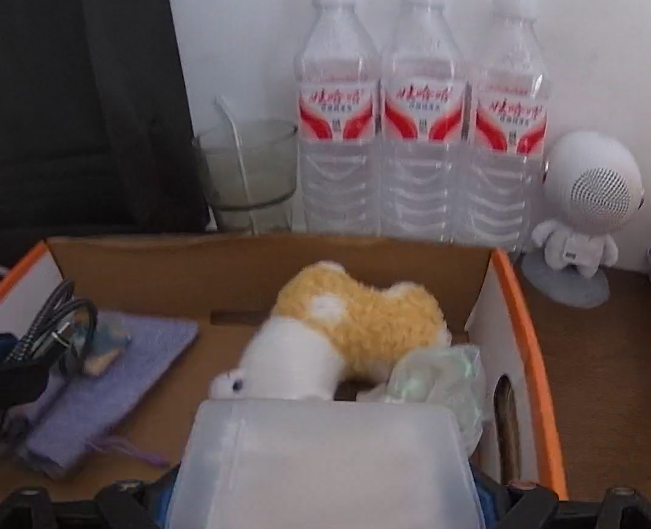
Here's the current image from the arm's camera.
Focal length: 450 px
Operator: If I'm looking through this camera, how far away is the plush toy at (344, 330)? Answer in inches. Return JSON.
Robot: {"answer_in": 9.1}
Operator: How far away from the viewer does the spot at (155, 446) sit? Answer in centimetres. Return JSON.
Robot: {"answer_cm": 22.7}
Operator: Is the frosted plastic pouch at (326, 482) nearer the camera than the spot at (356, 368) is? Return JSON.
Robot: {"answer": true}
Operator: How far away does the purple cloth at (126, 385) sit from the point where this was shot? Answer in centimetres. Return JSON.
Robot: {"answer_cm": 26.0}
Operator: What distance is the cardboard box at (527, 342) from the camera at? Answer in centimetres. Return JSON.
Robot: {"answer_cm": 18.8}
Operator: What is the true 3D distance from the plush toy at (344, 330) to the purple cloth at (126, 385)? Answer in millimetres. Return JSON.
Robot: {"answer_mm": 145}
